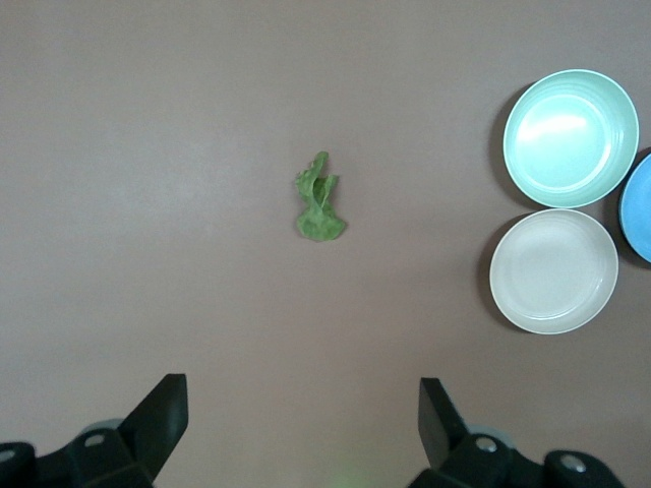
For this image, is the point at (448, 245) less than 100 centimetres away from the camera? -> yes
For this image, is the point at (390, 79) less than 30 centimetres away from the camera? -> no
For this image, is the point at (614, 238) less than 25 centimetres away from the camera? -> no
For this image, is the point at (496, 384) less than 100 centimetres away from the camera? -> yes
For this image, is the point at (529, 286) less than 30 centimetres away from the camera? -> no
